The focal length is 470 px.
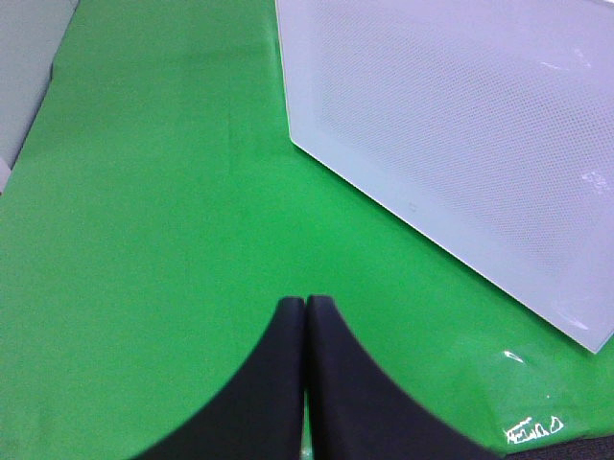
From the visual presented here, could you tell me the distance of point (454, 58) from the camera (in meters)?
0.316

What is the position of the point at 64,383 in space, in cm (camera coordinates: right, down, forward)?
(-20.0, 14.5, 39.7)

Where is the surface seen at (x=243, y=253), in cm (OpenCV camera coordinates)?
(-6.2, 4.5, 47.5)

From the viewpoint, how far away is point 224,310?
432 millimetres

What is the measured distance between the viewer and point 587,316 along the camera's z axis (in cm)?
35.3

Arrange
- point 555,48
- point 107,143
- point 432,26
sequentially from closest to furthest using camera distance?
1. point 555,48
2. point 432,26
3. point 107,143

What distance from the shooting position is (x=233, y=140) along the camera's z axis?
59.5cm

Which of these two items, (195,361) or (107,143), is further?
(107,143)

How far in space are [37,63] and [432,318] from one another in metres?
0.668

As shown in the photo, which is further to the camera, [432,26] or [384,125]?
[384,125]

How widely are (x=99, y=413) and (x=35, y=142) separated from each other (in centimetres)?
39.5

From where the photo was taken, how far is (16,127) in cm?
62.0

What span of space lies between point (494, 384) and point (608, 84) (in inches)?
9.30

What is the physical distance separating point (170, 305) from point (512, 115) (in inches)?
12.86

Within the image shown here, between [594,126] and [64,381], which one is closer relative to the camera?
[594,126]

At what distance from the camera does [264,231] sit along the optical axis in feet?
1.612

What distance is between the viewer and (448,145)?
0.366 meters

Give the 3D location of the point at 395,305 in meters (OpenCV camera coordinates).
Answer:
(0.081, 0.086, 0.423)

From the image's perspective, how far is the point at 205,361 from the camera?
40.0 cm

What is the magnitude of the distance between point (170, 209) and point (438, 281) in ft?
0.959

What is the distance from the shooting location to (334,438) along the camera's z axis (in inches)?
2.48

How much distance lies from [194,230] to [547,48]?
362mm

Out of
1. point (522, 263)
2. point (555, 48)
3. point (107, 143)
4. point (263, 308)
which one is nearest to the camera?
point (555, 48)
